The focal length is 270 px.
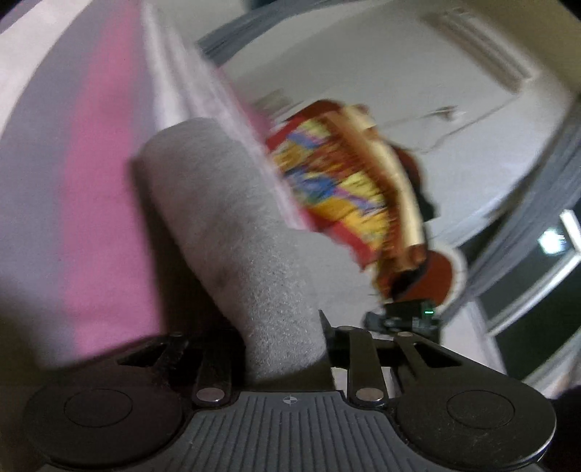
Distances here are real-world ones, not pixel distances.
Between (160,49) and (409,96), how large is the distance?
4.918 feet

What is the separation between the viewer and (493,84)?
3.683 feet

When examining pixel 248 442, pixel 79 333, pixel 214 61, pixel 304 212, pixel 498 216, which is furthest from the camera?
pixel 214 61

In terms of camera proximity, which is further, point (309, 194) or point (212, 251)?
point (309, 194)

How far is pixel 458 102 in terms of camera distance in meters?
1.219

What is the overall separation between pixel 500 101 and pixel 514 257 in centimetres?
96.9

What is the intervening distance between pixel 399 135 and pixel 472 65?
0.877 meters

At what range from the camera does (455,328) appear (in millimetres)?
1226

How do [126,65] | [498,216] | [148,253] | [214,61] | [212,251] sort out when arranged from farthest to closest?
[214,61] → [498,216] → [126,65] → [148,253] → [212,251]

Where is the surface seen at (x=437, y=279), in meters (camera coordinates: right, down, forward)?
(0.674, 0.124, 1.122)

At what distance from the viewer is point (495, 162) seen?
1.117 meters

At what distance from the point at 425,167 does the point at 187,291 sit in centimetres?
143.7

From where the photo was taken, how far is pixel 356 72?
4.812 ft

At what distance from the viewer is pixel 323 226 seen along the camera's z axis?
0.788 metres

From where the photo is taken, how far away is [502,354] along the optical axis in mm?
1088

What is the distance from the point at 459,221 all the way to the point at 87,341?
4.720 ft

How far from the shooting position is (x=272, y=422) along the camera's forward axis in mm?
52

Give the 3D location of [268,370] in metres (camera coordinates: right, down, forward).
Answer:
(-0.007, 0.037, 0.078)

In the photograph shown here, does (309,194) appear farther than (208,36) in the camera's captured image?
No

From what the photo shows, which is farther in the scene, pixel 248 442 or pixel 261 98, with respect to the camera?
pixel 261 98

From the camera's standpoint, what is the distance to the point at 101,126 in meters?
0.124

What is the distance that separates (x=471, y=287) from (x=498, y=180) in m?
0.594

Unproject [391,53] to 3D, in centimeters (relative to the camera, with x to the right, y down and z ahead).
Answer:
(69.0, -136.2, 139.9)
